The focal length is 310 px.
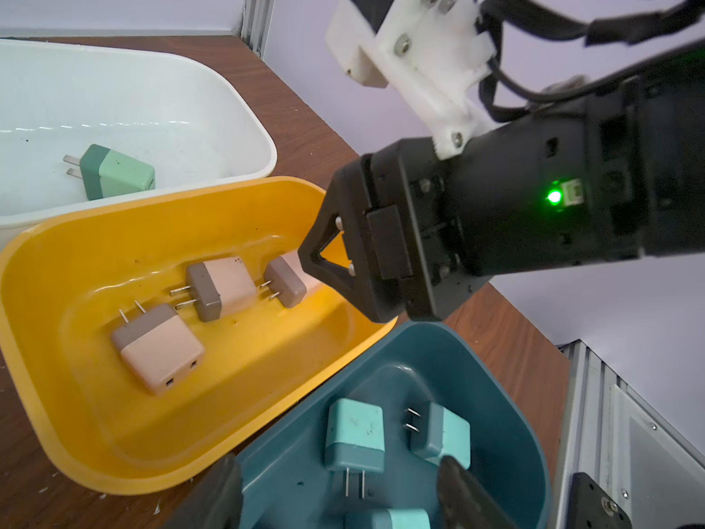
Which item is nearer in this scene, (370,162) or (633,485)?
(370,162)

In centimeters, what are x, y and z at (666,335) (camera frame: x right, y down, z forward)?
(41.1, 8.8, 42.3)

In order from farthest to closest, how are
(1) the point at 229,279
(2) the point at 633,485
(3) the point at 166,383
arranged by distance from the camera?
(2) the point at 633,485 → (1) the point at 229,279 → (3) the point at 166,383

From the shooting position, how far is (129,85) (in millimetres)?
294

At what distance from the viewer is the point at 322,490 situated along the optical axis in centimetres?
21.2

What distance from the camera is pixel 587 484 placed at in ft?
1.069

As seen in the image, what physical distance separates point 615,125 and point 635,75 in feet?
0.041

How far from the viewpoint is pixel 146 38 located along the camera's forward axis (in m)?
0.424

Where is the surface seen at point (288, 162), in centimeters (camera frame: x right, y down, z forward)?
(-8.5, -12.3, 40.6)

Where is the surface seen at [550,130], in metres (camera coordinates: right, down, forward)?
(0.064, -0.040, 0.107)

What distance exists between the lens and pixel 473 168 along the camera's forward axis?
12.5 cm

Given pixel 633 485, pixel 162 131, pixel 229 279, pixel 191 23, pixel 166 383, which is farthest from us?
pixel 191 23

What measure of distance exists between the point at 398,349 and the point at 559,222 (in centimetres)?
19.6

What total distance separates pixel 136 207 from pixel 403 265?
18.2 centimetres

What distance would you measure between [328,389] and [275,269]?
0.385 ft

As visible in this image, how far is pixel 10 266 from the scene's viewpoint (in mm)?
150

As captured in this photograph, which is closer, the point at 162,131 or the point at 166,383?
the point at 166,383

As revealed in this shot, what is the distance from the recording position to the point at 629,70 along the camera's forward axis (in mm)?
97

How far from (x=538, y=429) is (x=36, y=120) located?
57.3 centimetres

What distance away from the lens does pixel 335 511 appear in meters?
0.209

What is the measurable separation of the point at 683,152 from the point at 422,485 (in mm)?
258

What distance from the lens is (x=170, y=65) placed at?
30.3 centimetres

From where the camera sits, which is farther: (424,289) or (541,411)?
(541,411)
